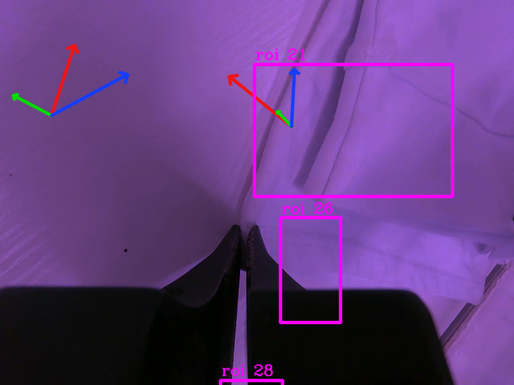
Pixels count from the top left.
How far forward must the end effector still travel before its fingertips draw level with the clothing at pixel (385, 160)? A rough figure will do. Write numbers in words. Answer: five centimetres
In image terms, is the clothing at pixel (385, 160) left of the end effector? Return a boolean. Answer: false
